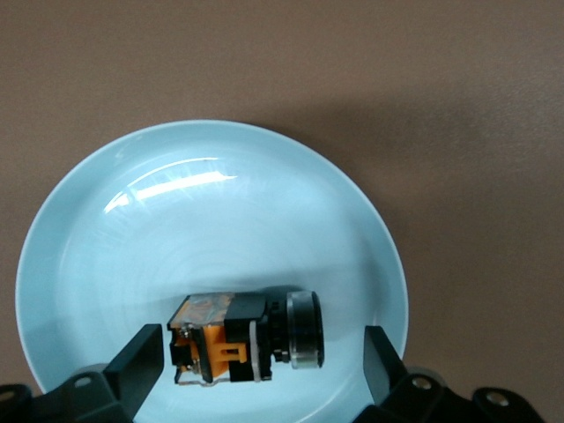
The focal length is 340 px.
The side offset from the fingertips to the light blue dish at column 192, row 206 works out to 3.4 centimeters to the left.
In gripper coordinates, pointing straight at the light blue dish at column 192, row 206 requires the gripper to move up.
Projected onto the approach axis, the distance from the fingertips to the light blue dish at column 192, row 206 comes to 0.6 centimeters.
